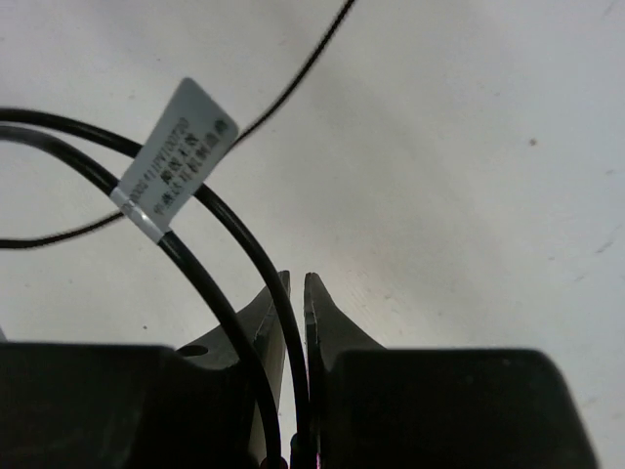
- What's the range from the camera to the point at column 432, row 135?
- 352 millimetres.
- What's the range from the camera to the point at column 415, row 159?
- 349 millimetres.
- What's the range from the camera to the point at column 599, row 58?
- 362 millimetres.
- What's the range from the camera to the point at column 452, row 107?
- 356 millimetres.
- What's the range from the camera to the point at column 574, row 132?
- 351 millimetres.
